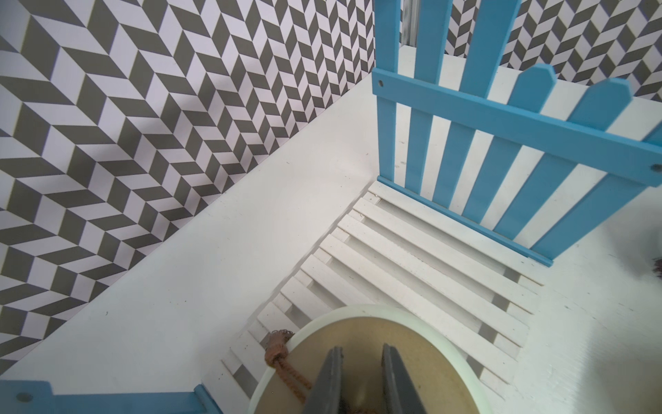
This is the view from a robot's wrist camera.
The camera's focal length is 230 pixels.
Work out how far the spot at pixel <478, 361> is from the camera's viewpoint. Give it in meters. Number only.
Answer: 0.204
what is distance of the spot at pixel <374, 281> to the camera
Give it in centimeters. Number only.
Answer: 24.9
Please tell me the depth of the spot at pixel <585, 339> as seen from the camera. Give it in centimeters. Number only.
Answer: 21.1
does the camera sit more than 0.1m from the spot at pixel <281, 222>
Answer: Yep
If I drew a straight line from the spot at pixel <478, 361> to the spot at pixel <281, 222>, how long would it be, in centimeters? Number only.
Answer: 26.2
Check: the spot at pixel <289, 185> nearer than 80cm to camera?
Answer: Yep
